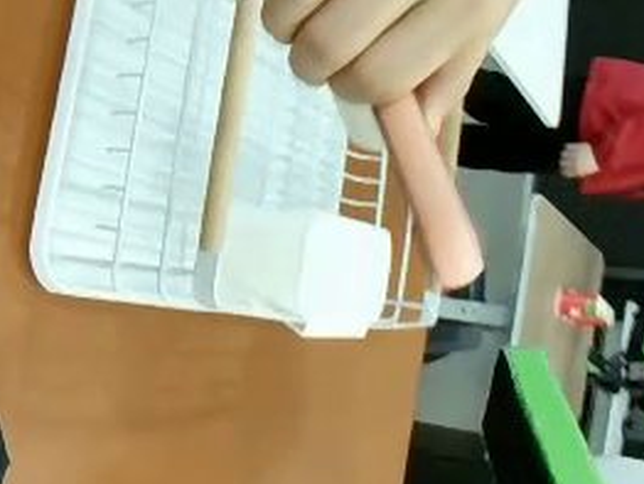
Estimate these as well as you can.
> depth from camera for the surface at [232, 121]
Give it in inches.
Roughly 20.0 in.
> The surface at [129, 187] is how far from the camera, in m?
About 0.628 m.
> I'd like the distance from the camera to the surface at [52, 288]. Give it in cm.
About 56.4 cm.
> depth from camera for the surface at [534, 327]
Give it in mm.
The camera is 2181 mm from the surface at [534, 327].
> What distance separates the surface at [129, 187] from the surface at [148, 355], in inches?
Around 5.5 in.
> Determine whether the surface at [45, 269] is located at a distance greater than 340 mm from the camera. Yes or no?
yes
